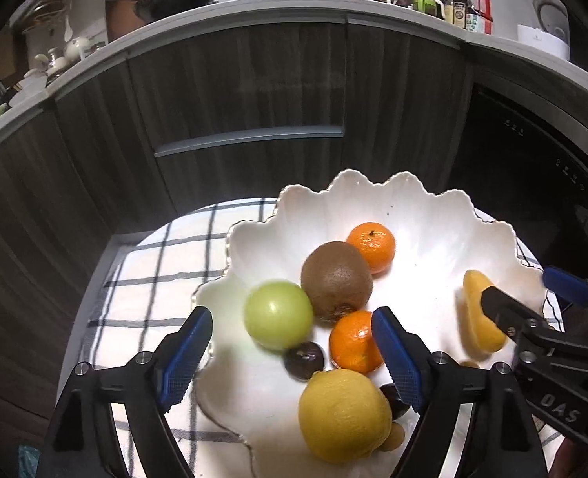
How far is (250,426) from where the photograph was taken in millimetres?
103

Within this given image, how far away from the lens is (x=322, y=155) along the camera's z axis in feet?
2.29

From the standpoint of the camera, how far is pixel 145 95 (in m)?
0.50

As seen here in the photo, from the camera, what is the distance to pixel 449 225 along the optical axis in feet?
0.69

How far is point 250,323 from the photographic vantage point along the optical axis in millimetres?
151

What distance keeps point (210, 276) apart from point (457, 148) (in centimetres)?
81.8

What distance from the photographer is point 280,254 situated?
0.669ft

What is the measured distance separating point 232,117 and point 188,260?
50.6 centimetres

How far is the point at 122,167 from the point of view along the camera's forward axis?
65.2cm

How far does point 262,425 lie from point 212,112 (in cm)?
69.0

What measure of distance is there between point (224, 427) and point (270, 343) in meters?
0.07

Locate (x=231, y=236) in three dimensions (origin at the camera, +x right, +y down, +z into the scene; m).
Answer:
(-0.047, -0.002, 0.176)

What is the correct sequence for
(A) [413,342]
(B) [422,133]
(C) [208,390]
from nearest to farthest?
(A) [413,342] < (C) [208,390] < (B) [422,133]

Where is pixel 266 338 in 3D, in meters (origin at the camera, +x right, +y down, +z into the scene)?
(-0.018, 0.065, 0.149)

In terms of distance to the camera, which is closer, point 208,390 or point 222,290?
point 208,390

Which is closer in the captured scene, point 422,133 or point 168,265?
point 168,265

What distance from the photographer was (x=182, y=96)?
1.733 feet

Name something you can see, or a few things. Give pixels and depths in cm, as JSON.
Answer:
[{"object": "green apple", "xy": [277, 313], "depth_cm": 14.8}, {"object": "lemon", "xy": [343, 414], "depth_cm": 9.7}]
